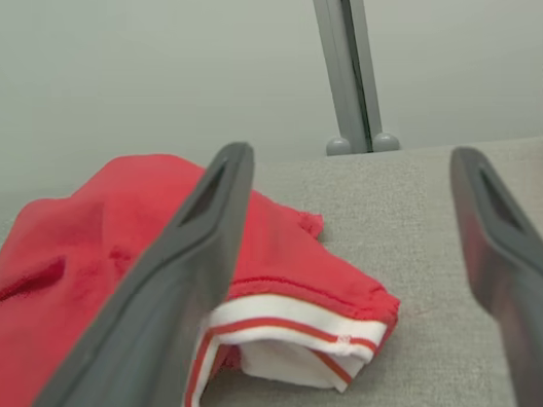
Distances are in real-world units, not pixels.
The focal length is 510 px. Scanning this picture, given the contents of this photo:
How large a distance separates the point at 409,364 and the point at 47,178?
0.803 meters

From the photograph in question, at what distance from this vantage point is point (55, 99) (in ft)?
2.660

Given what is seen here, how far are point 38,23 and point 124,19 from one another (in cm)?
13.5

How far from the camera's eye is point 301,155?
0.750 m

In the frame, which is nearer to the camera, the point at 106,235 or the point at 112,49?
the point at 106,235

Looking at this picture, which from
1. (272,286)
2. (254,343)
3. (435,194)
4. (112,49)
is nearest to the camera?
(272,286)

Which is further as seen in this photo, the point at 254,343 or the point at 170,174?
the point at 170,174

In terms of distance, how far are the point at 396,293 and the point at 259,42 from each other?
48.9 cm

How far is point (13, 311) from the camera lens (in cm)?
24.0

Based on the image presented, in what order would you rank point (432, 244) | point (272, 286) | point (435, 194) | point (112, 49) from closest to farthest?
point (272, 286)
point (432, 244)
point (435, 194)
point (112, 49)

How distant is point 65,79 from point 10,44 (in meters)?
0.091

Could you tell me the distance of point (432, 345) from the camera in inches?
9.23

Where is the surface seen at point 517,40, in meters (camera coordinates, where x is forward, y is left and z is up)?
(0.573, -0.307, 0.203)

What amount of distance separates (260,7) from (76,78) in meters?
0.311

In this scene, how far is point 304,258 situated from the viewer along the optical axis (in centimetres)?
22.8

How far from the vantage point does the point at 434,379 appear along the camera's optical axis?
22.1 centimetres

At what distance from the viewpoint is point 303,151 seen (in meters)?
0.745

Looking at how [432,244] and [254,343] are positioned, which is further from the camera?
[432,244]

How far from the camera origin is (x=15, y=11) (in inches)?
29.26

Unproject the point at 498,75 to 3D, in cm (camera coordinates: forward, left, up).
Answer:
(60.4, -29.3, 16.5)

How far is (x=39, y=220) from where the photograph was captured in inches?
9.87

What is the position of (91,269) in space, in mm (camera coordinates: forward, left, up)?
(216, 70, -25)

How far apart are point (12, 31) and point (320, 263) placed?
0.720m
